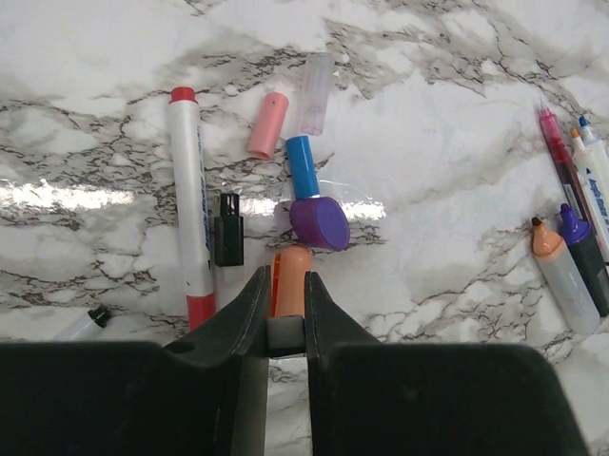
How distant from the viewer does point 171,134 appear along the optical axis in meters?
0.164

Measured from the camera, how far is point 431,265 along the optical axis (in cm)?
22.9

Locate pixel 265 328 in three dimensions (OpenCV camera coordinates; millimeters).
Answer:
(-12, 27, 106)

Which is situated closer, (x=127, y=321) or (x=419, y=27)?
(x=127, y=321)

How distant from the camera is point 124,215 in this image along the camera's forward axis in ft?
0.535

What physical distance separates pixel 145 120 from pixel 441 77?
172 millimetres

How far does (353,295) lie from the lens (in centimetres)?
20.8

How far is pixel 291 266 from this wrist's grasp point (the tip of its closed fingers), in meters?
0.025

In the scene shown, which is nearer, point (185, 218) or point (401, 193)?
point (185, 218)

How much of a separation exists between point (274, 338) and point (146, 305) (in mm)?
88

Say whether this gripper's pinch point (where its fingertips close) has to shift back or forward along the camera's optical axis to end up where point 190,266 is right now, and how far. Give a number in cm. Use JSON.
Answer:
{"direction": "forward", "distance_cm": 1.9}

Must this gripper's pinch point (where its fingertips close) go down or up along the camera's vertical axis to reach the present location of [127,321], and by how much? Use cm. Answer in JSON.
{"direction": "down", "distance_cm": 2.1}

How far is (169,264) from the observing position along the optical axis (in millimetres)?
171

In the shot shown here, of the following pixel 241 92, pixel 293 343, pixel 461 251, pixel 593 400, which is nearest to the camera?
pixel 293 343

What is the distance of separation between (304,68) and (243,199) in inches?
2.97

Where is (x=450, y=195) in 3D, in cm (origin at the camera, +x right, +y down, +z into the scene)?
(9.0, -2.3, 23.2)

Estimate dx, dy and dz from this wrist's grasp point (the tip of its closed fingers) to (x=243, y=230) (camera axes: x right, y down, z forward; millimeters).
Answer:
(-23, -20, 23)

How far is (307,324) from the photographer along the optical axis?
0.302 feet

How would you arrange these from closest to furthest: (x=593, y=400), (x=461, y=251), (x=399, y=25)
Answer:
(x=399, y=25)
(x=461, y=251)
(x=593, y=400)

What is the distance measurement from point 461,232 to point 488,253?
0.093 ft

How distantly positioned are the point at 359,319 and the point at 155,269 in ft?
0.367

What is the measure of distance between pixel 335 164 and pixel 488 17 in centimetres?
15.0

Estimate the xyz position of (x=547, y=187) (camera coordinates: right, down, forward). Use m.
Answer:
(0.174, -0.032, 0.266)

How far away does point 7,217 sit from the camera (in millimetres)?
147

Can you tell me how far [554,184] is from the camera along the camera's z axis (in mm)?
269

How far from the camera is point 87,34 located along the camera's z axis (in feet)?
0.508

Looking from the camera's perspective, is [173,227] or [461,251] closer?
[173,227]
